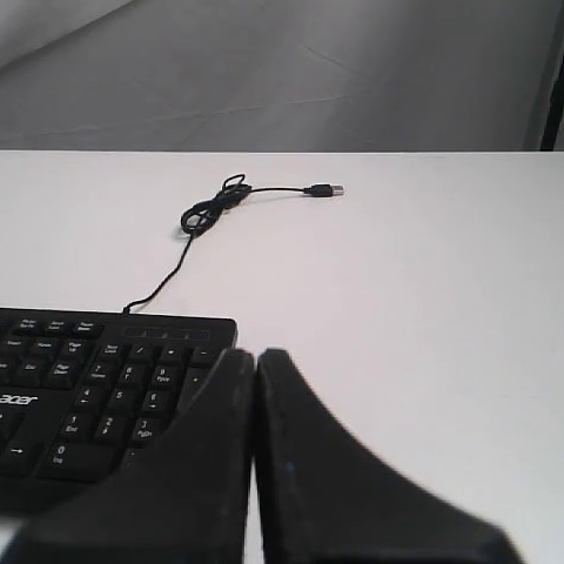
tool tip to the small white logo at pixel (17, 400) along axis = 16 cm.
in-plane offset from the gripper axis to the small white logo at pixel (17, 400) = 12 cm to the left, 10 cm down.
